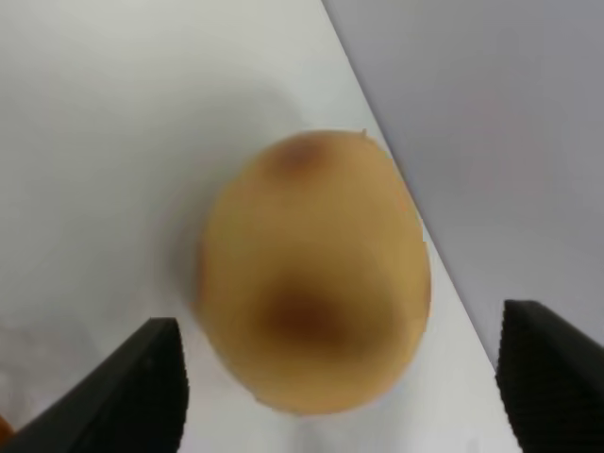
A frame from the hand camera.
Report the depth value at point (x=116, y=28). Report lengths in millimeters.
Answer:
The camera is 179 millimetres from point (x=116, y=28).
Quick one: depth of point (x=518, y=253) (millimeters)?
Answer:
It's about 289 millimetres away.
I need to know: is point (x=449, y=409) over 100 millimetres from the camera?
Answer:
yes
How long would a straight line from point (x=546, y=115) to point (x=512, y=19) be (millimeters)?
Answer:
My estimate is 43 millimetres.
How far does the camera sit from point (x=512, y=19) (millimeters)?
Answer:
I'd estimate 240 millimetres.
between point (x=546, y=115) and point (x=429, y=204) which is further from camera
Answer:
It would be point (x=429, y=204).
Depth estimate for point (x=483, y=172), please. Report lengths in millimeters.
Answer:
Its depth is about 281 millimetres.
